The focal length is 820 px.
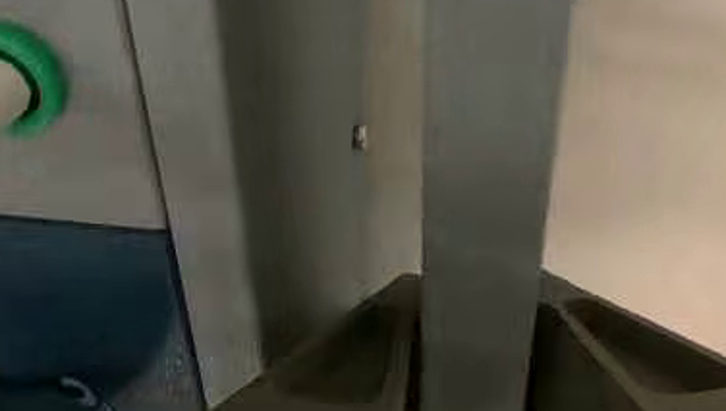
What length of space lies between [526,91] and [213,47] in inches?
1.38

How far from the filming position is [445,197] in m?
0.095

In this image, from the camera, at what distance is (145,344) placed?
0.400 ft

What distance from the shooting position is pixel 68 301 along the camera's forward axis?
120mm

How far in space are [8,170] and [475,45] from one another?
0.064m

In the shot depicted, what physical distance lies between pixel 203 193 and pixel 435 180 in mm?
30

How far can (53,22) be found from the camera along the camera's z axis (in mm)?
95

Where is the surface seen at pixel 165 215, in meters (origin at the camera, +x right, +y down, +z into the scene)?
(-0.025, 0.001, 0.108)

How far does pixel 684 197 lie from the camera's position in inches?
7.61

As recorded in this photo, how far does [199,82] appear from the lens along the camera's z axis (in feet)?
0.312

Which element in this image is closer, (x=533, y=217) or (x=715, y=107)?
(x=533, y=217)

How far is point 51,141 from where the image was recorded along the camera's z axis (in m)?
0.105

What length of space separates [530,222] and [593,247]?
0.119 m

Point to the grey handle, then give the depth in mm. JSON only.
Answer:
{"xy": [491, 80], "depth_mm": 86}

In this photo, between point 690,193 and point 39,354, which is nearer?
point 39,354

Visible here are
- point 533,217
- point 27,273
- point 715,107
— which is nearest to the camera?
point 533,217

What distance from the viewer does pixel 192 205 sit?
0.106 metres

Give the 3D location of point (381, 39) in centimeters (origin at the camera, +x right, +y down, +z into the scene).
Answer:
(0.4, -3.4, 16.5)
